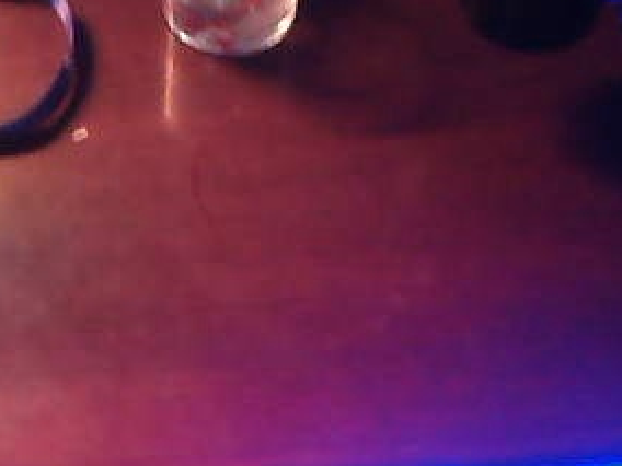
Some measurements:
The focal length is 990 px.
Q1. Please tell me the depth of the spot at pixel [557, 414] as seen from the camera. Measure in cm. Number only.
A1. 43.9

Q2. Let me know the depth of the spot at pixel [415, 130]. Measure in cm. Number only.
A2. 51.2

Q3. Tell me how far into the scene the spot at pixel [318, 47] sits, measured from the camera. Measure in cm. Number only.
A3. 53.5

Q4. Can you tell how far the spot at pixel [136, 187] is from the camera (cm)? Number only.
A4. 47.9

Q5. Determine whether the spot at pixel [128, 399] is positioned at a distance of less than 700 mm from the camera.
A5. Yes

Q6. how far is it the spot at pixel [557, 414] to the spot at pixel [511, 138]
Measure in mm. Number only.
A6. 147

